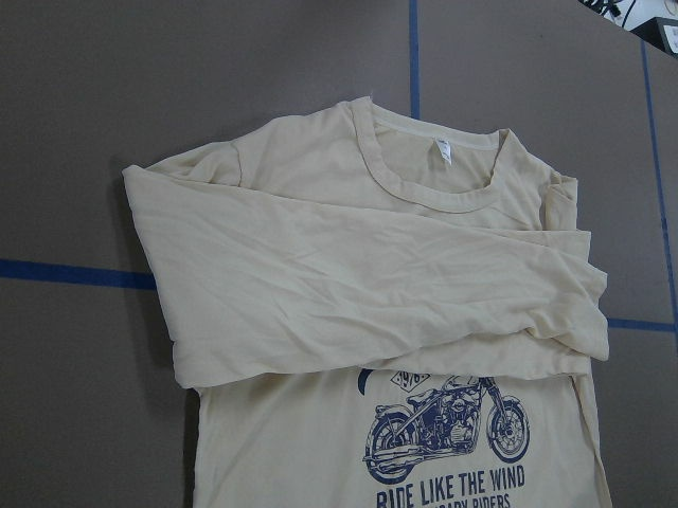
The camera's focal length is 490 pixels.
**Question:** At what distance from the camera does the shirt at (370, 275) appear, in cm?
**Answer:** Depth: 38.0 cm.

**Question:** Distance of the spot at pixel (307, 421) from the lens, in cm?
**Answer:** 33.6 cm from the camera.

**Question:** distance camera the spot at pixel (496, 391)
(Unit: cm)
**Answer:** I'd estimate 43.0 cm.

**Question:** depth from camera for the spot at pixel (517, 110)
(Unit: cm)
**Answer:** Around 51.9 cm.

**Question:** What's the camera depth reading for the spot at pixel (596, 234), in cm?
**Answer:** Depth: 55.0 cm.

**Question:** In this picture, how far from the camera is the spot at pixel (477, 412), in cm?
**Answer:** It's roughly 41.6 cm from the lens.

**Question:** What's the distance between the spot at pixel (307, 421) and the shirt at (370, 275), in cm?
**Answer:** I'd say 11.6 cm.

